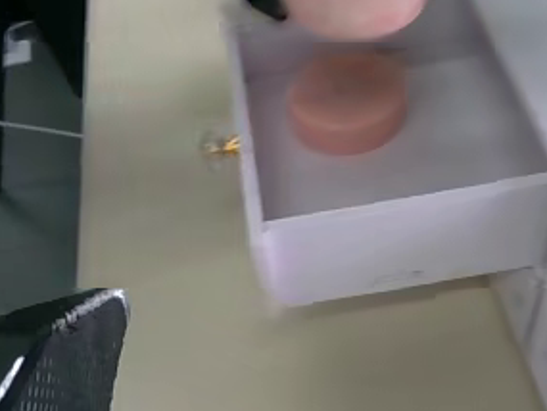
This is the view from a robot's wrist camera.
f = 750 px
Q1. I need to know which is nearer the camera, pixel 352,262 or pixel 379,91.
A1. Pixel 352,262 sits closer.

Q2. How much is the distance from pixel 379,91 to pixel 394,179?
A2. About 42 millimetres apart.

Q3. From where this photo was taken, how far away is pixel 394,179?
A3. Depth: 321 millimetres.

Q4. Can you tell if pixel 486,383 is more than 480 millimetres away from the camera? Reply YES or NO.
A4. NO

